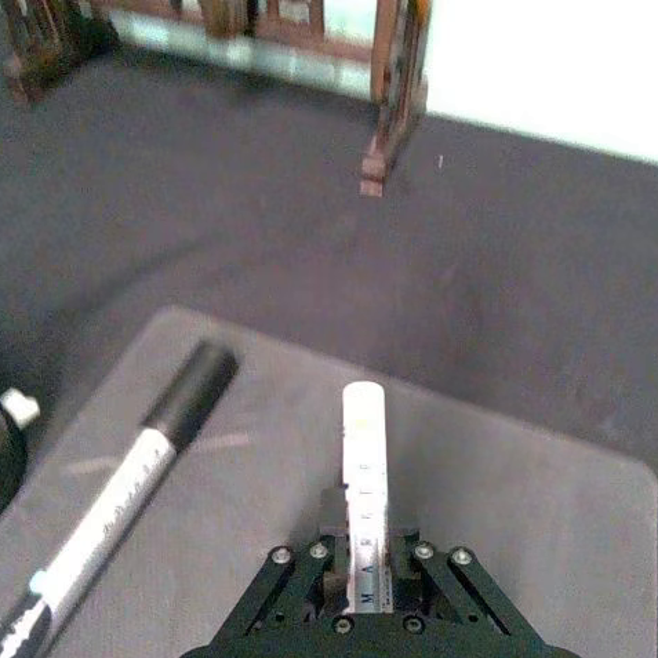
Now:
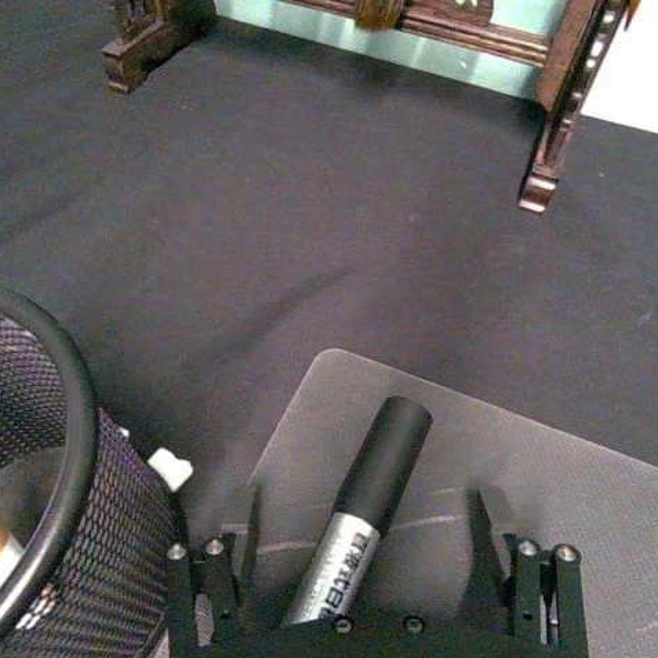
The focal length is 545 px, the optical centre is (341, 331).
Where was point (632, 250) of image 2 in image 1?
[451, 222]
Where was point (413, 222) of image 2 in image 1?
[264, 204]
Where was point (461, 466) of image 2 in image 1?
[265, 393]
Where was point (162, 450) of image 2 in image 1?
[11, 389]
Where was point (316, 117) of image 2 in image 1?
[195, 120]
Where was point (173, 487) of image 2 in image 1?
[19, 415]
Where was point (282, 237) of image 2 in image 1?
[147, 219]
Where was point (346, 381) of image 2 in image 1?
[181, 330]
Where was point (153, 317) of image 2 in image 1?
[24, 284]
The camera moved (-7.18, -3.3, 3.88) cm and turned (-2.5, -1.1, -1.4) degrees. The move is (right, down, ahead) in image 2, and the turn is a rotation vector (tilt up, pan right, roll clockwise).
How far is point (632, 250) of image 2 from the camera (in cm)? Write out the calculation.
Match in image 1: (451, 222)
Lens distortion: small
With the camera's turn undone = (451, 222) rotated by (2.5, 1.1, 1.4) degrees = (466, 199)
Parallax in x = 466 − 632 = -166 px
Pixels from centre = 466 − 341 = 125 px
Depth = (focal length × move right − pixels from centre × move ahead) / parallax = (545 × (-7.18) − 125 × 3.88) / (-166) = (-3913.1 − 485) / (-166) = -4398.1 / (-166) = 26.5 cm
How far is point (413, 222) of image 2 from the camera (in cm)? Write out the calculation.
Match in image 1: (264, 204)
Lens distortion: small
With the camera's turn undone = (264, 204) rotated by (2.5, 1.1, 1.4) degrees = (277, 177)
Parallax in x = 277 − 413 = -136 px
Pixels from centre = 277 − 341 = -64 px
Depth = (focal length × move right − pixels from centre × move ahead) / parallax = (545 × (-7.18) − (-64) × 3.88) / (-136) = (-3913.1 − (-248.32)) / (-136) = -3664.78 / (-136) = 26.9 cm
